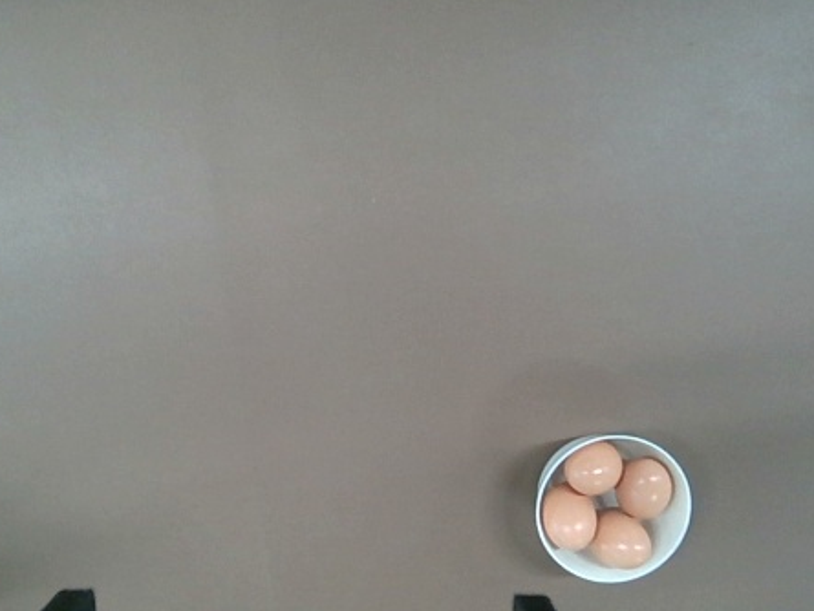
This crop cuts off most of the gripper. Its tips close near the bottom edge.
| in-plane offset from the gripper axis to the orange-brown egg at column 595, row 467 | 8 inches to the right / 3 inches down |
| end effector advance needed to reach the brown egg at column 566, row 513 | 14 inches |
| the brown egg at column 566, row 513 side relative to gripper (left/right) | Right |
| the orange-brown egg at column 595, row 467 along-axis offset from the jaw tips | 14 inches |
